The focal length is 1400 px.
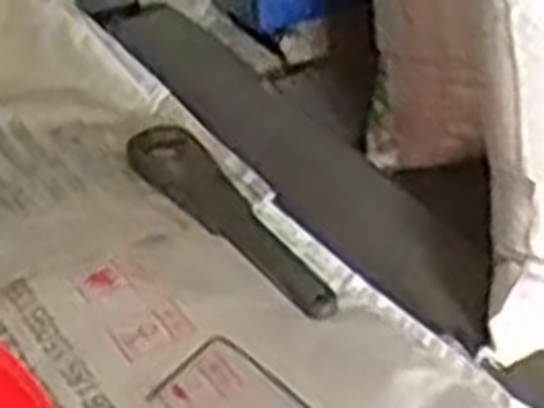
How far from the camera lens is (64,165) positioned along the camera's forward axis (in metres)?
1.407

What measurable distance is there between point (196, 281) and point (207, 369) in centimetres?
11.2

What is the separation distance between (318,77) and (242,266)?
0.449 m

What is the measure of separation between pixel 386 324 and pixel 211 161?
30.4cm

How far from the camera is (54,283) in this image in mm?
1230

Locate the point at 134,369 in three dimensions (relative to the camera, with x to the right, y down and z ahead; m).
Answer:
(-0.112, 0.136, 1.154)

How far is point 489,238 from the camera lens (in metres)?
1.220

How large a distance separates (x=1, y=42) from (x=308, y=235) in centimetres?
50.5

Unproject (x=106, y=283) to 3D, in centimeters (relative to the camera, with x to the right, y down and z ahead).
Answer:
(-14.5, 6.9, 122.9)

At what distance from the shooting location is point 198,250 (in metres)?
1.263

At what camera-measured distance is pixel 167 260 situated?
125.4 centimetres

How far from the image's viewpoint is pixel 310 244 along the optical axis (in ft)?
4.141

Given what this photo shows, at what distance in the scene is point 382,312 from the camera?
118.4 centimetres

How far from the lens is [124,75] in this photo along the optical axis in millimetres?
1520

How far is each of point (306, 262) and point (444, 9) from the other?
31.1 cm

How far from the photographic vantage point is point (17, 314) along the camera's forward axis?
1.208 m

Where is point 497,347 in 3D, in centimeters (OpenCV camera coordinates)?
(18.7, 11.9, 115.9)
